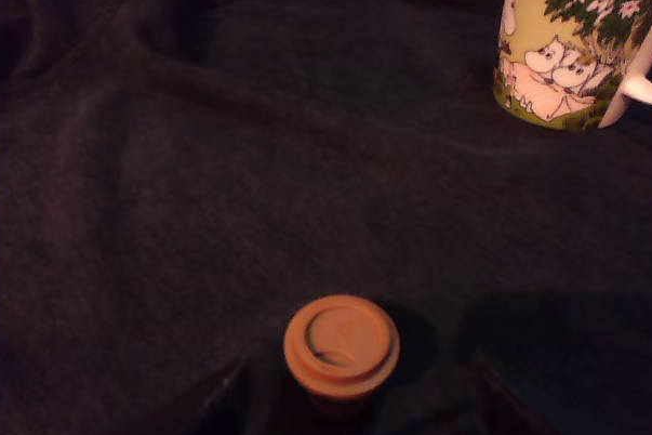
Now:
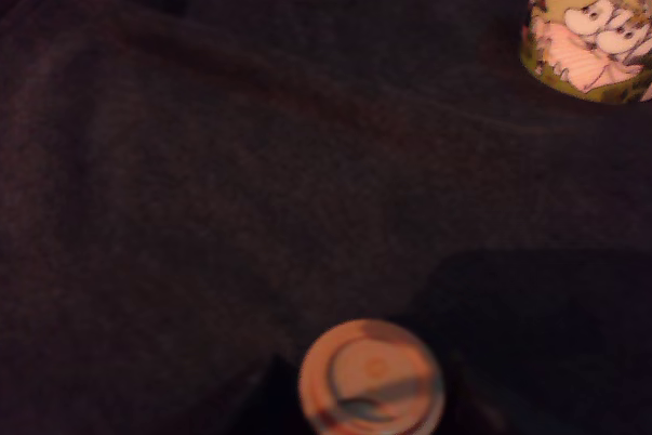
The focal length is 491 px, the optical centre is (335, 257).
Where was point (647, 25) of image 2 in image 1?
[593, 62]
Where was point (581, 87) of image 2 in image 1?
[544, 116]
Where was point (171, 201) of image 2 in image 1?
[188, 215]
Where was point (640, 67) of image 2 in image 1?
[593, 98]
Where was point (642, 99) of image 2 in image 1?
[600, 125]
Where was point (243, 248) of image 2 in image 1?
[247, 252]
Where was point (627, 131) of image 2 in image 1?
[584, 153]
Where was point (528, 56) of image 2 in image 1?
[499, 92]
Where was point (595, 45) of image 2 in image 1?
[552, 81]
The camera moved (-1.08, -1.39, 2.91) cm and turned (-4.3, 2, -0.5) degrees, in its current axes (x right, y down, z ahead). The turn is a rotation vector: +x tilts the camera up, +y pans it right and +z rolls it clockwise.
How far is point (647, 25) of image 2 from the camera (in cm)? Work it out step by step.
Same point in image 1: (593, 62)
Lens distortion: small
With the camera's turn undone = (593, 62) rotated by (4.3, -2, 0.5) degrees = (581, 24)
Parallax in x = 581 − 647 = -66 px
Pixels from centre = 581 − 335 = 246 px
Depth = (focal length × move right − pixels from centre × move ahead) ÷ parallax = (491 × (-1.08) − 246 × 2.91) ÷ (-66) = (-530.28 − 715.86) ÷ (-66) = -1246.14 ÷ (-66) = 18.9 cm
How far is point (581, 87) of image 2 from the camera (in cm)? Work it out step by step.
Same point in image 1: (544, 116)
Lens distortion: small
With the camera's turn undone = (544, 116) rotated by (4.3, -2, 0.5) degrees = (530, 79)
Parallax in x = 530 − 581 = -51 px
Pixels from centre = 530 − 335 = 195 px
Depth = (focal length × move right − pixels from centre × move ahead) ÷ parallax = (491 × (-1.08) − 195 × 2.91) ÷ (-51) = (-530.28 − 567.45) ÷ (-51) = -1097.73 ÷ (-51) = 21.5 cm
